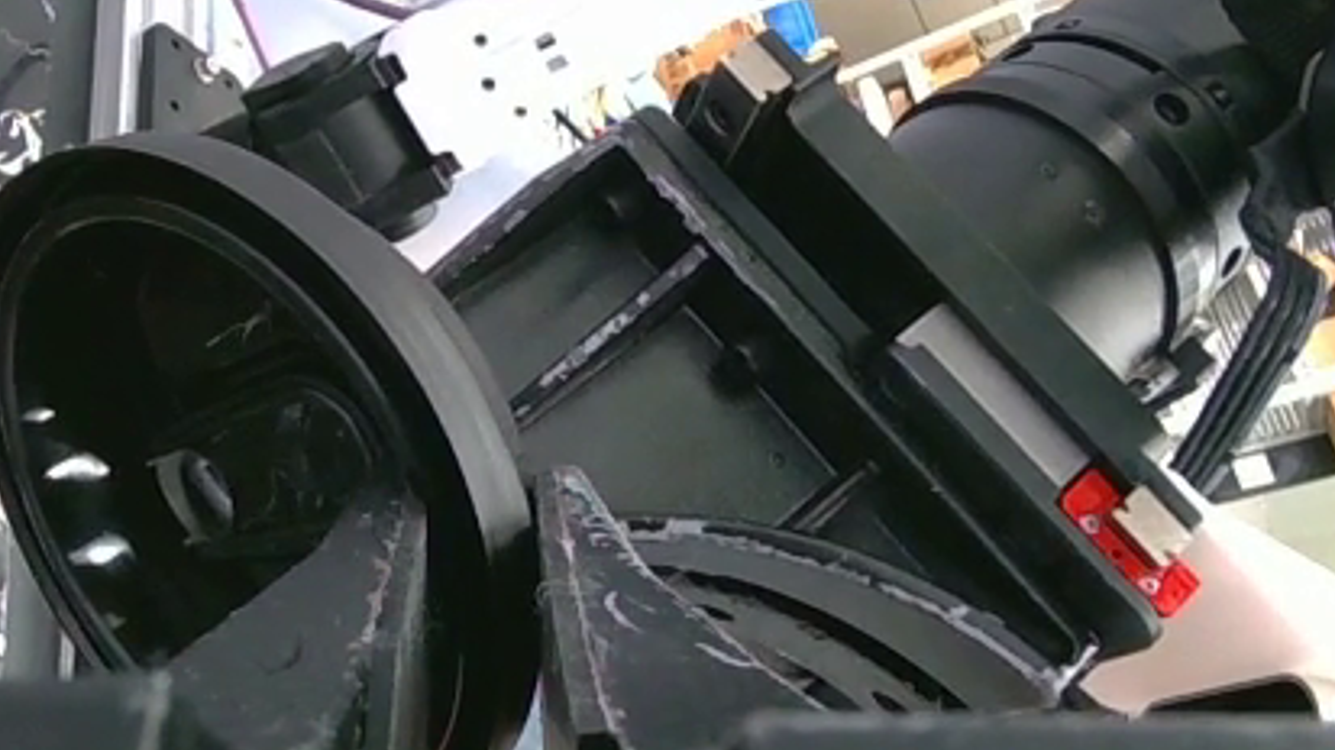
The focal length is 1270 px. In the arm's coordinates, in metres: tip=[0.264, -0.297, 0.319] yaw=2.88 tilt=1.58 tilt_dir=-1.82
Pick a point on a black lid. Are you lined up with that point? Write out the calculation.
Black lid: pixel (231, 470)
Where the gripper would land if it went straight down: (126, 616)
Gap right in the picture: about -0.004 m
Gap up in the picture: about 0.014 m
Picture right, in the arm's axes = (cos(yaw), sin(yaw)) = (cos(2.88), sin(2.88)) = (-0.966, 0.259)
Picture up, in the arm's axes = (-sin(yaw), cos(yaw)) = (-0.259, -0.966)
Move = gap right * picture right + gap up * picture up = -0.004 * (-0.966, 0.259) + 0.014 * (-0.259, -0.966) = (0.000, -0.015) m
Target = tip + move = (0.264, -0.297) + (0.000, -0.015) = (0.264, -0.312) m
Distance to move = sqrt(0.000^2 + (-0.015)^2) = 0.015 m
Lined up (within 0.02 m)? 0.015 < 0.02, so yes
